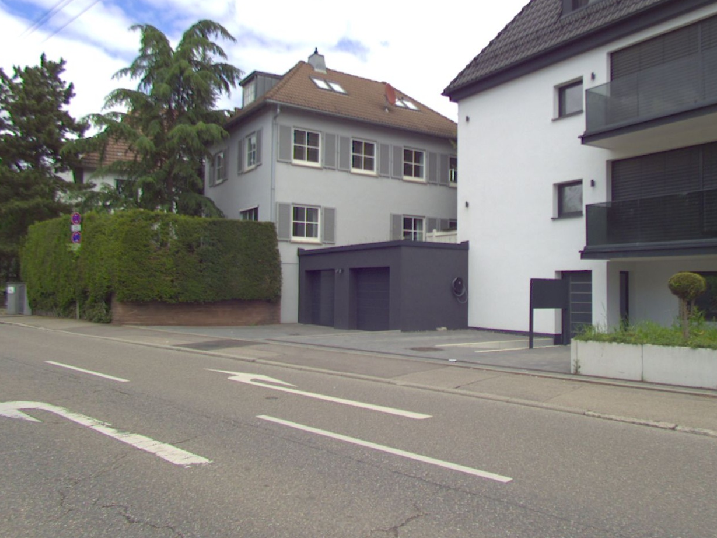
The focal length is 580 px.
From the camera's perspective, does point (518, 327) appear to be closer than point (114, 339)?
No

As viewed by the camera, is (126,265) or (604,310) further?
(126,265)

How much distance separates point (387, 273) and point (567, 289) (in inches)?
246

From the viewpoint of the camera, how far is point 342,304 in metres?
19.5

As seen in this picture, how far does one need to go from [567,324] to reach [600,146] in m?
4.43

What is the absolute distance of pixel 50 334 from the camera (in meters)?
17.1

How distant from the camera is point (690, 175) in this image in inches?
489

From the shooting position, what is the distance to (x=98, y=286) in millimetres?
19357

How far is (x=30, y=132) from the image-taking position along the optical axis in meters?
30.0

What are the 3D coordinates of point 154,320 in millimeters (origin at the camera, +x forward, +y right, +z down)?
(19543, -6688, 1643)

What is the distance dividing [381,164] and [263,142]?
5.08 m

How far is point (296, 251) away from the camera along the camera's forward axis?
886 inches

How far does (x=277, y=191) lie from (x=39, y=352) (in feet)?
38.5

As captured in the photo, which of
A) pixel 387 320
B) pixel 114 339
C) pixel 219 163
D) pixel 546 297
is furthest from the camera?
pixel 219 163

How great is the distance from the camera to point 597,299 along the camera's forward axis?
14084 mm

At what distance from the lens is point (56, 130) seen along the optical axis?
29.4 meters

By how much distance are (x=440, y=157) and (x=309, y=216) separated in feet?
22.2

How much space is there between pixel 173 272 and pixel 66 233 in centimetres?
506

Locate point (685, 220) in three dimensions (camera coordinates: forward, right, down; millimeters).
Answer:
(12231, 7066, -1003)

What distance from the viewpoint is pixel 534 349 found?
40.3 feet

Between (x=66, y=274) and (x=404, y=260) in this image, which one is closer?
(x=404, y=260)

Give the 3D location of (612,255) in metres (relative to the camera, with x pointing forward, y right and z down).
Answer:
(12.52, 5.59, -0.28)

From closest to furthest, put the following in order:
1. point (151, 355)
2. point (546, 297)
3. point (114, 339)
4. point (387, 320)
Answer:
point (151, 355)
point (546, 297)
point (114, 339)
point (387, 320)
